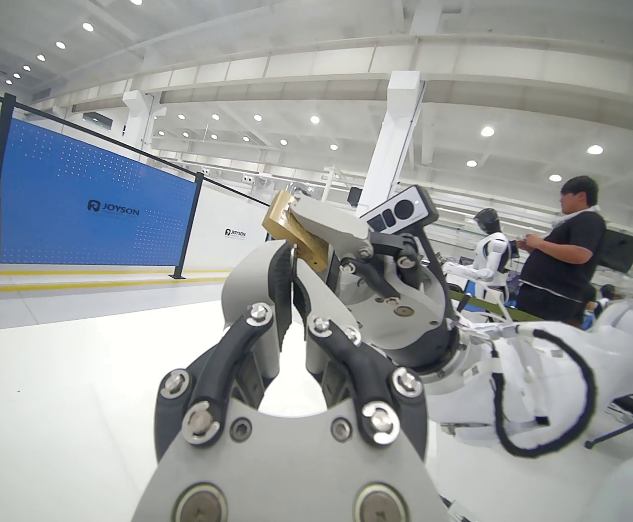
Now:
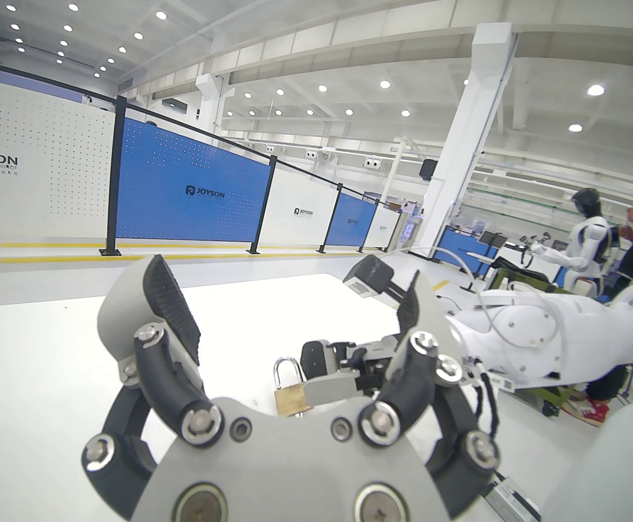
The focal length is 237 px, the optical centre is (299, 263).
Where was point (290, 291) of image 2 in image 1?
[183, 320]
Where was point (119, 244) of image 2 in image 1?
out of view
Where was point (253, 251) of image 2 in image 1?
[177, 276]
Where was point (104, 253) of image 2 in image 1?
out of view
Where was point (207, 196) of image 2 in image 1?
[116, 213]
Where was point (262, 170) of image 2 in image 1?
[186, 187]
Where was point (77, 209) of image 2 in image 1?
out of view
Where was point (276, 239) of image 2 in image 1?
[205, 262]
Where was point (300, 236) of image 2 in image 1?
[233, 258]
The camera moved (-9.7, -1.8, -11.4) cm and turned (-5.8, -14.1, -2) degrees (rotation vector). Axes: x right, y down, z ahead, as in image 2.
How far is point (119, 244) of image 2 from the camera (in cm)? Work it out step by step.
Match in image 1: out of view, so can't triangulate
Depth by eye ≈ 189.4 cm
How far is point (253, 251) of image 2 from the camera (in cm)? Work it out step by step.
Match in image 1: (177, 276)
Lens distortion: small
With the camera's turn undone = (177, 276) rotated by (5.8, 14.1, 2) degrees = (244, 249)
Shift in x = 244 - 253 = -9 px, too small to triangulate
Depth by eye ≈ 293.2 cm
